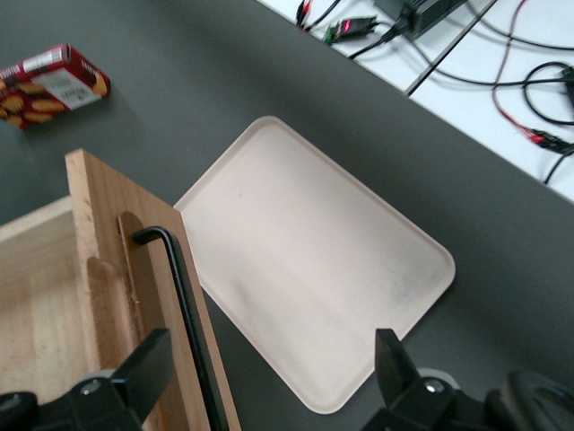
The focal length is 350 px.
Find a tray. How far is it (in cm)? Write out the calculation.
Position in the image: (314, 260)
Edges: (238, 329), (365, 186)
Size in the image = sqrt((365 - 238)^2 + (329 - 186)^2) = 191 px
Actual size: about 27.0 cm
Depth = focal length * actual size / size in the image = 350 * 27.0 / 191 = 49.5 cm
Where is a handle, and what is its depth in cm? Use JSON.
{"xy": [184, 297], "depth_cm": 20.3}
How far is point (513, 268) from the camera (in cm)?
42.5
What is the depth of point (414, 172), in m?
0.483
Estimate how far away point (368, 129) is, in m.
0.516
